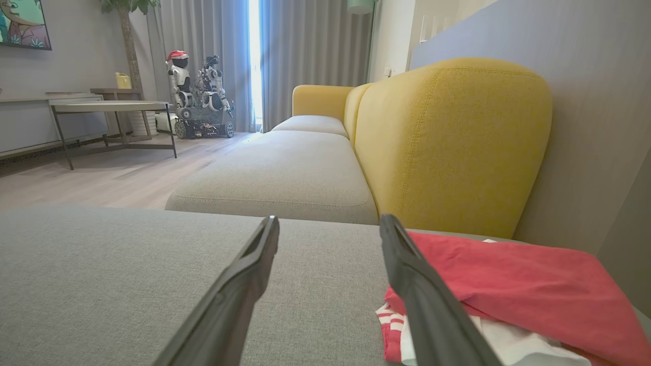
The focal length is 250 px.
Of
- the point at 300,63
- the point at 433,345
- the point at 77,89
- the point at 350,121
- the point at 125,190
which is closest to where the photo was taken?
the point at 433,345

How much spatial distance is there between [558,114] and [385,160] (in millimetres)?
375

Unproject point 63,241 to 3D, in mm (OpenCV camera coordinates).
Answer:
(-372, 55, 339)

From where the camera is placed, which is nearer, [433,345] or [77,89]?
[433,345]

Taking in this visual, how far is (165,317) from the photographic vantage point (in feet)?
0.76

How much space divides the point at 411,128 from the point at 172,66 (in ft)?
12.06

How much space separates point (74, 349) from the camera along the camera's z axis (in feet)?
0.64

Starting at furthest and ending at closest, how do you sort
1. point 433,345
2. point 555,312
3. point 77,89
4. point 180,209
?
point 77,89 > point 180,209 > point 555,312 > point 433,345

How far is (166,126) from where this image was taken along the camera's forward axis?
319.6cm

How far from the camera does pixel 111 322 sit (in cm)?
22.2

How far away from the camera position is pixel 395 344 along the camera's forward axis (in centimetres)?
20.5

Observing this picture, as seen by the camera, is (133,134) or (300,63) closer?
(133,134)

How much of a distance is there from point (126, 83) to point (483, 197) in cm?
334.0

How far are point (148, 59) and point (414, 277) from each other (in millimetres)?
4018

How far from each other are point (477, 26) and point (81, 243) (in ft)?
3.95

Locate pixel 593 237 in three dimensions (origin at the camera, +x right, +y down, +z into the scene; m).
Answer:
(0.476, 0.061, 0.425)

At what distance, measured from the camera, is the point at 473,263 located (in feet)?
0.84

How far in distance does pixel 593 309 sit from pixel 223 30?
4079 mm

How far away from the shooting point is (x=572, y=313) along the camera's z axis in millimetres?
193

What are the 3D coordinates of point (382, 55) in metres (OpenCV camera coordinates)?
(0.563, -1.475, 2.472)

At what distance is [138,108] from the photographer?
192.1 centimetres

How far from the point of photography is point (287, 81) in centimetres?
344.9

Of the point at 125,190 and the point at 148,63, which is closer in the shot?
the point at 125,190
